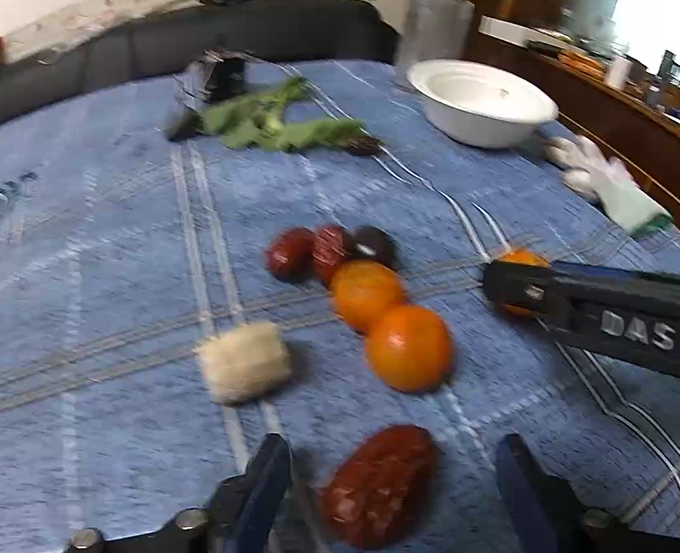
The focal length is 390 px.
The point at <114, 134> lies at roughly 0.344 m from the camera.
Comparing the point at <298, 224> and the point at <280, 78>, the more distant object is the point at <280, 78>.
From where the picture was taken, the point at <629, 43> is about 0.684 m away.
The camera depth at the point at <221, 388> is 0.127 m.
From the viewpoint of this photo, the point at <587, 429> is 0.133 m away.
